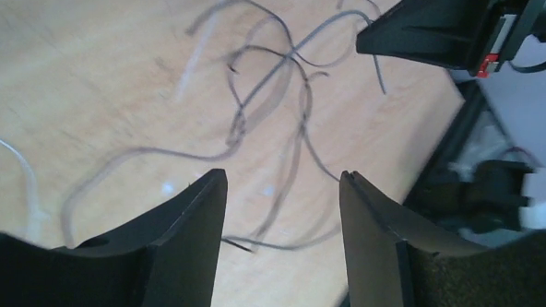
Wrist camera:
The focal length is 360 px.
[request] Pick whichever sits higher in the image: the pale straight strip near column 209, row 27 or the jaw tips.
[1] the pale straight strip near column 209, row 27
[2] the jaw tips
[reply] 1
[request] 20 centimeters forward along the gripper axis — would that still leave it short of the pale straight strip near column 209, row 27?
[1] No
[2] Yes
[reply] 2
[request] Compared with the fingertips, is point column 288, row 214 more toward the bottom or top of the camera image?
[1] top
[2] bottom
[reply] 2
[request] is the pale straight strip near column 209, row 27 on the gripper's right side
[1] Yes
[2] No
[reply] 2
